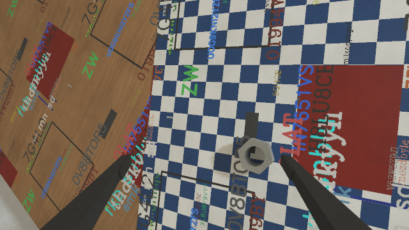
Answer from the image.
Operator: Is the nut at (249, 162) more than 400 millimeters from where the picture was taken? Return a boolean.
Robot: False
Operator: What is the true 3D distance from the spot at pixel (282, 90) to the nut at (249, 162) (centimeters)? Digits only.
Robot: 8.4
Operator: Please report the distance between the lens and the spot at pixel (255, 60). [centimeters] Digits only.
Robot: 24.1
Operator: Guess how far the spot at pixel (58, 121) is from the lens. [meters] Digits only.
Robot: 0.371
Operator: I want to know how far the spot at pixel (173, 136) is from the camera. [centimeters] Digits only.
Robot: 27.8
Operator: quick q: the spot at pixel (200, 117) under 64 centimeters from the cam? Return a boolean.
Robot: True
